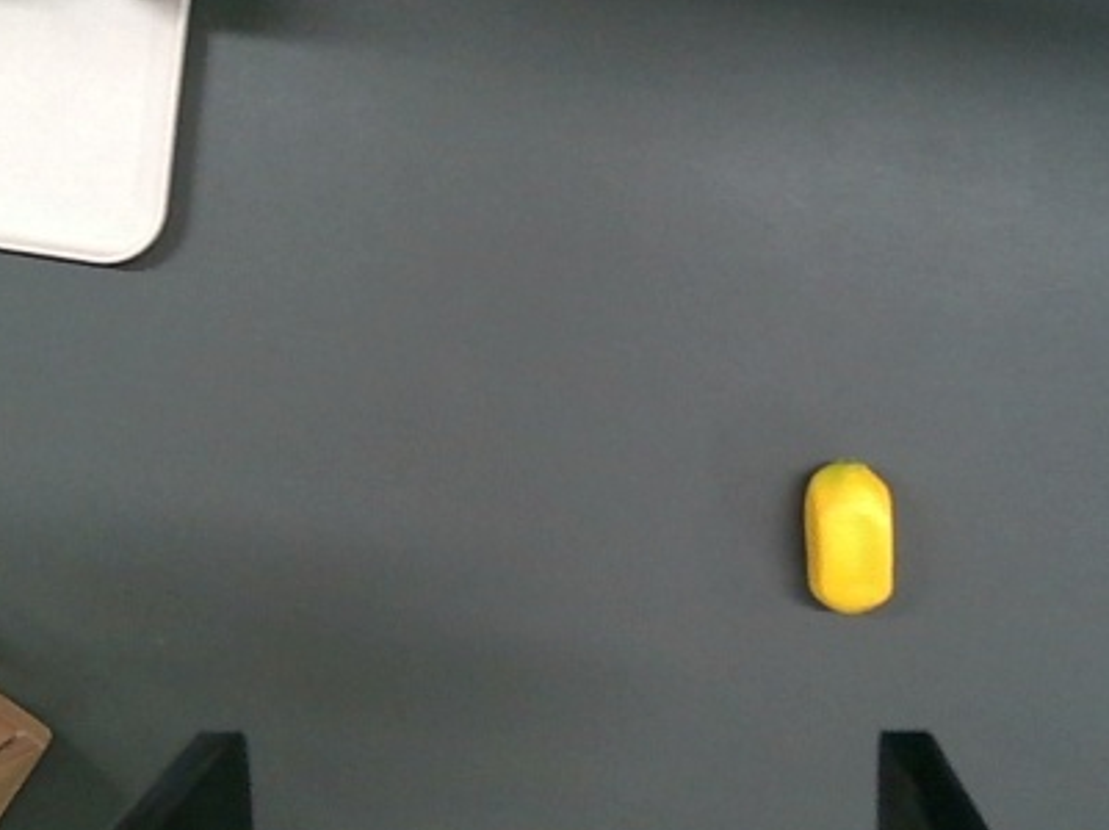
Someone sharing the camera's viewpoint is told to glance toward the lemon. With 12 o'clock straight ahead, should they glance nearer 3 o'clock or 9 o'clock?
3 o'clock.

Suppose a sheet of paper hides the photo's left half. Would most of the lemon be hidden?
No.

